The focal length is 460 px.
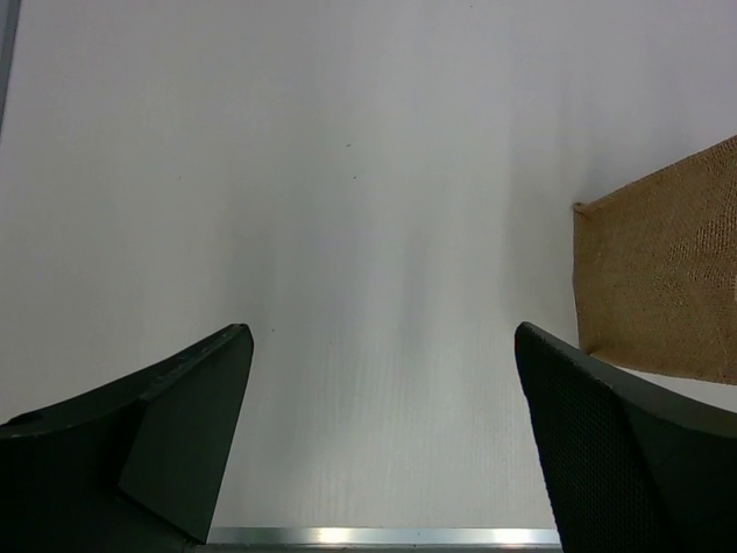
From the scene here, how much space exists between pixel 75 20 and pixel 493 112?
0.354 m

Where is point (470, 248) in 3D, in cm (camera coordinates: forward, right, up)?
(37.5, 8.5, 2.3)

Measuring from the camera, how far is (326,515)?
34.1 cm

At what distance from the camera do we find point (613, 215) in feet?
1.115

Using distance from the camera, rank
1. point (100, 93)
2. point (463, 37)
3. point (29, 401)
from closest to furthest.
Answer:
1. point (29, 401)
2. point (100, 93)
3. point (463, 37)

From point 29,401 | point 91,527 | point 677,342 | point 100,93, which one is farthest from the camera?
point 100,93

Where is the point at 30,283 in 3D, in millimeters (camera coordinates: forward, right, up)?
(342, -254, -5)

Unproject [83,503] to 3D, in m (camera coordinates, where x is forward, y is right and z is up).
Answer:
(0.071, -0.045, -0.036)

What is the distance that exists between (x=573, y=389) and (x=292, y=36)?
1.251 feet

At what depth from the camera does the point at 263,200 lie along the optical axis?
0.365 metres

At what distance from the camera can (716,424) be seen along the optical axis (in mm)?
66

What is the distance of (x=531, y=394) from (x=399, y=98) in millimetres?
316

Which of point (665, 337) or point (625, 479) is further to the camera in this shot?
point (665, 337)

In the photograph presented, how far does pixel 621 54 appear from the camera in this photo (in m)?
0.411

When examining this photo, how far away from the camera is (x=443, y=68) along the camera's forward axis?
39.3 centimetres

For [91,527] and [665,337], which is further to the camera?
[665,337]

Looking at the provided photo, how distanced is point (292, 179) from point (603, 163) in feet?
0.890

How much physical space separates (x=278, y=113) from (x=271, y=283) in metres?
0.141

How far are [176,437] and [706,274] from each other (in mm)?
273

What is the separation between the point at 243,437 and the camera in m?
0.343

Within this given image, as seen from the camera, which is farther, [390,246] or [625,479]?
[390,246]

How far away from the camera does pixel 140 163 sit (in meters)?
0.360

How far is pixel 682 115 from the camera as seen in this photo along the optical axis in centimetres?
40.9
